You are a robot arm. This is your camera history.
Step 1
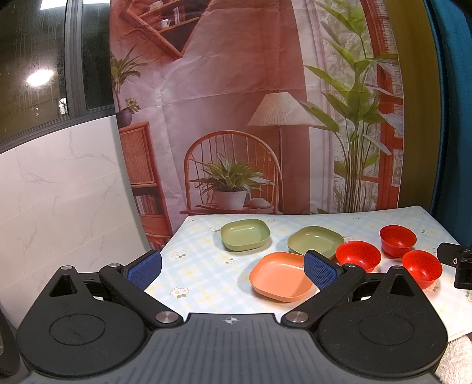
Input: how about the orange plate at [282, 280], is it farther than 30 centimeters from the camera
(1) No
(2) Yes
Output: 2
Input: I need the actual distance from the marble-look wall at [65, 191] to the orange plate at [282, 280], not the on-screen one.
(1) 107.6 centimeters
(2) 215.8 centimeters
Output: 1
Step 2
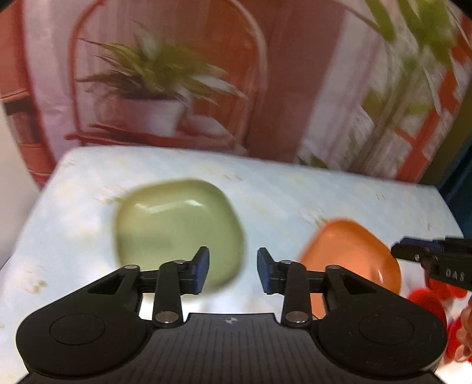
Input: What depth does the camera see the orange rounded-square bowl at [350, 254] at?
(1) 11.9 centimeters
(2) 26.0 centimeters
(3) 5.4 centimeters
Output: 2
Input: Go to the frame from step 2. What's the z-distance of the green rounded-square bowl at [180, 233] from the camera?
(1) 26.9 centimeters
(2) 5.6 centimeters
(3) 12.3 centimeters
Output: 1
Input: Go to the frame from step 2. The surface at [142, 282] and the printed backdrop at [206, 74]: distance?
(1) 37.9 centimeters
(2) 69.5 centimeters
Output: 1
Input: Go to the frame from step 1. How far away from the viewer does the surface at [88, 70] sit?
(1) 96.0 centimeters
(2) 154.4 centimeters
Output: 1
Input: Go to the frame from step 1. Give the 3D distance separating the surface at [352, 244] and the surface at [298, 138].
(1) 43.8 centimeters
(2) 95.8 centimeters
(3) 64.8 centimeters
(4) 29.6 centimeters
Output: 1
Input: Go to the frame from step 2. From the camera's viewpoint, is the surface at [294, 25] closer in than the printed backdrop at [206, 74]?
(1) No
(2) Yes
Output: 2
